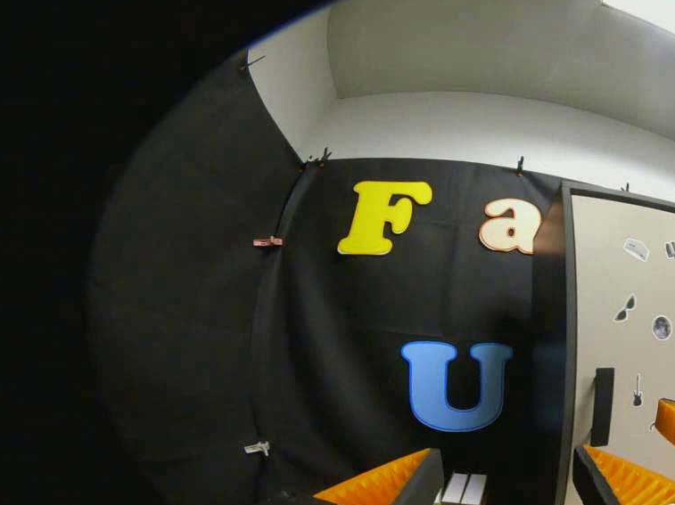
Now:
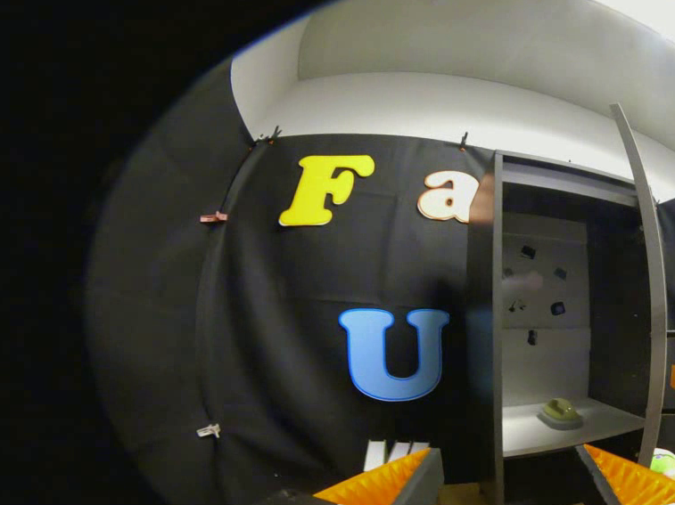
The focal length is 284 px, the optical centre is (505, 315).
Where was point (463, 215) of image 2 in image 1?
[526, 246]
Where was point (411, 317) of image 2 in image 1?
[474, 351]
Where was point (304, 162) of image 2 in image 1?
[359, 188]
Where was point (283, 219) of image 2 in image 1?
[341, 247]
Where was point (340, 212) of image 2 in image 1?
[400, 241]
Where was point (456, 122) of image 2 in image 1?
[509, 145]
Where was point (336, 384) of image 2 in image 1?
[396, 413]
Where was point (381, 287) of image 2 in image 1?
[444, 319]
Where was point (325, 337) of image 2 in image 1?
[386, 367]
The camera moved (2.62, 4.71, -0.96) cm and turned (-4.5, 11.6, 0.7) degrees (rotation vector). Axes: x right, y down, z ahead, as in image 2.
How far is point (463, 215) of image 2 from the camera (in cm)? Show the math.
Match in image 1: (526, 246)
Lens distortion: too large to triangulate
Depth by eye ≈ 88.9 cm
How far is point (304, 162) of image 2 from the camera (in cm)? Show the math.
Match in image 1: (359, 188)
Lens distortion: too large to triangulate
Depth by eye ≈ 65.5 cm
